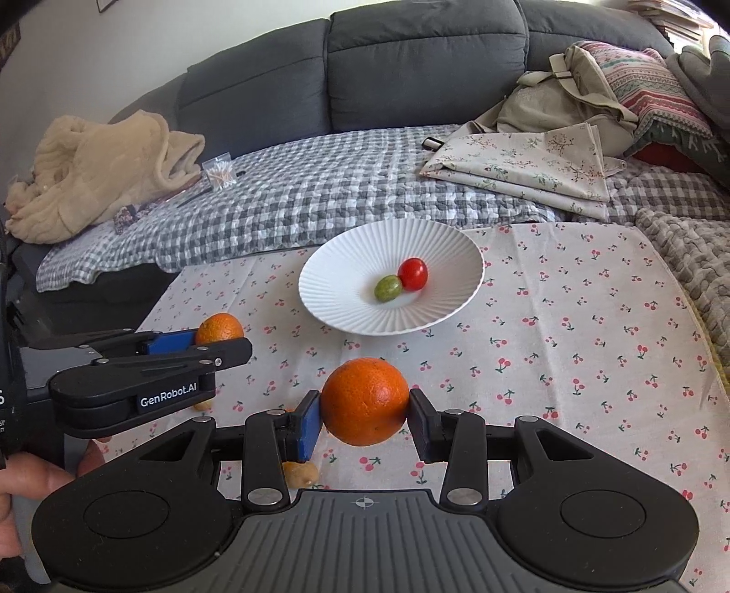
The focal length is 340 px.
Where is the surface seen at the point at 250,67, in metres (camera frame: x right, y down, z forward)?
(-0.382, -0.823, 0.861)

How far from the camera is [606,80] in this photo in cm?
43.1

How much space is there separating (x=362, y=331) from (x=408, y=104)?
748 mm

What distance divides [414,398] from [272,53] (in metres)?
1.172

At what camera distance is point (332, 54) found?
0.814 meters

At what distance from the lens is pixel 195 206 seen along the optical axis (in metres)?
0.666

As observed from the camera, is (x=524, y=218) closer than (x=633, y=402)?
No

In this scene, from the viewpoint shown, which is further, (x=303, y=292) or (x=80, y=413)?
(x=303, y=292)

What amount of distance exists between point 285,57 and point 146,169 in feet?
1.953

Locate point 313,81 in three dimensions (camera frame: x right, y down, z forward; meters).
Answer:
(-0.160, -0.708, 0.848)

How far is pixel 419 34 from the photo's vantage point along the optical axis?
2.284 ft

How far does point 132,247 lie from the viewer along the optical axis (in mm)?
673

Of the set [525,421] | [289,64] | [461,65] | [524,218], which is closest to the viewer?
[525,421]

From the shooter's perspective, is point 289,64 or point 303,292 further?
point 289,64

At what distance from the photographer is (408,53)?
2.381 feet

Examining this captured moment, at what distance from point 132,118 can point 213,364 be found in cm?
135.2

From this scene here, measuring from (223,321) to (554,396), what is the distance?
0.279 m

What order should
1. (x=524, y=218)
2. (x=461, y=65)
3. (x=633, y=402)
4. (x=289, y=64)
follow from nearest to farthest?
(x=633, y=402) < (x=524, y=218) < (x=461, y=65) < (x=289, y=64)

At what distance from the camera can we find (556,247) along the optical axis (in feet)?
1.297

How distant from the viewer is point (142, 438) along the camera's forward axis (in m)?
0.326

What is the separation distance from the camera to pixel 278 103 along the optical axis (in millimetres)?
879

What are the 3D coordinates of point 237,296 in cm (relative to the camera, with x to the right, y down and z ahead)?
(-19.5, -2.9, 49.1)

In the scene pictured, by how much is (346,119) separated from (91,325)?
1.133 metres
